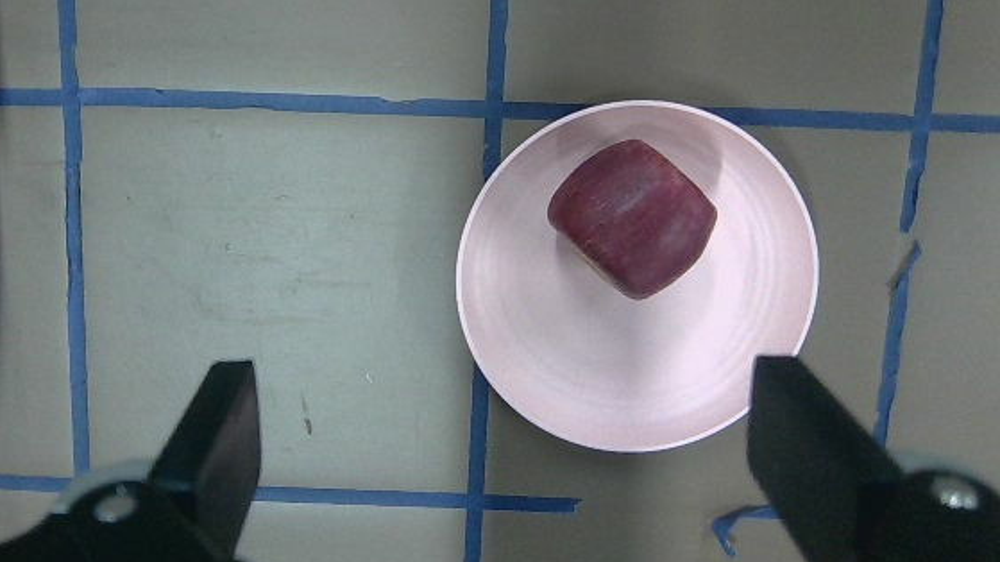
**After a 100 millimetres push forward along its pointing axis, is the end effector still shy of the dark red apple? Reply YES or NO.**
YES.

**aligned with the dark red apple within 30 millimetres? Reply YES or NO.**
NO.

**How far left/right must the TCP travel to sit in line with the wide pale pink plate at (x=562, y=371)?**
Right by 52 millimetres.

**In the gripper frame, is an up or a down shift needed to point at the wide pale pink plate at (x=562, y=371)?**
Down.

